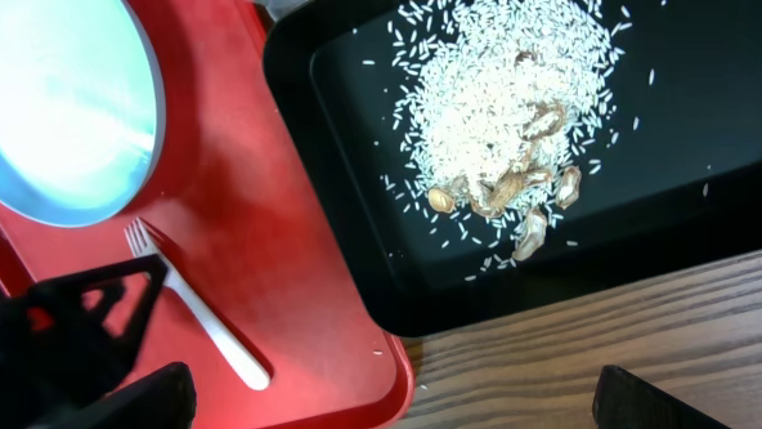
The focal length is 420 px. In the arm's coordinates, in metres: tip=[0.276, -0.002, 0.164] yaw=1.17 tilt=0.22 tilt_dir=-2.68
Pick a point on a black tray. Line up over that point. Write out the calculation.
Black tray: pixel (722, 110)
Going straight down, the gripper lands at: (442, 212)
Offset right in the picture ≈ 0.142 m
Offset up in the picture ≈ 0.062 m
Picture right, in the arm's axes = (cos(yaw), sin(yaw)) = (cos(1.17), sin(1.17)) = (0.390, 0.921)
Picture up, in the arm's axes = (-sin(yaw), cos(yaw)) = (-0.921, 0.390)
Move = offset right × picture right + offset up × picture up = 0.142 × (0.390, 0.921) + 0.062 × (-0.921, 0.390) = (-0.002, 0.155) m
Goal = tip + move = (0.276, -0.002) + (-0.002, 0.155) = (0.274, 0.153) m
Length of the move = √((-0.002)² + 0.155²) = 0.155 m
Lined up already (within 0.02 m)? 0.155 ≥ 0.02, so no
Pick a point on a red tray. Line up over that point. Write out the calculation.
Red tray: pixel (227, 199)
Going straight down, the gripper lands at: (442, 212)
Offset right in the picture ≈ -0.147 m
Offset up in the picture ≈ 0.001 m
Picture right, in the arm's axes = (cos(yaw), sin(yaw)) = (cos(1.17), sin(1.17)) = (0.390, 0.921)
Picture up, in the arm's axes = (-sin(yaw), cos(yaw)) = (-0.921, 0.390)
Move = offset right × picture right + offset up × picture up = -0.147 × (0.390, 0.921) + 0.001 × (-0.921, 0.390) = (-0.058, -0.135) m
Goal = tip + move = (0.276, -0.002) + (-0.058, -0.135) = (0.218, -0.137) m
Length of the move = √((-0.058)² + (-0.135)²) = 0.147 m
Lined up already (within 0.02 m)? 0.147 ≥ 0.02, so no
